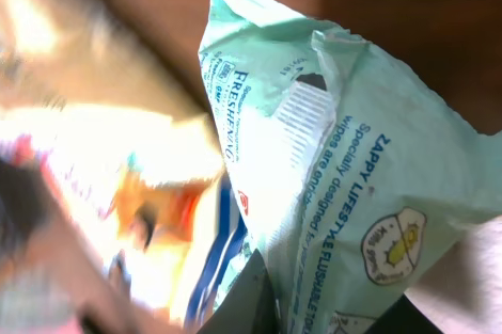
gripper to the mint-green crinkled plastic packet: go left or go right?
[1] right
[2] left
1

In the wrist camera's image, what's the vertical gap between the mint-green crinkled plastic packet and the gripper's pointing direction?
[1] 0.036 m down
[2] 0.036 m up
2

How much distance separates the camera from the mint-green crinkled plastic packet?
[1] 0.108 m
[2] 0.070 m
2

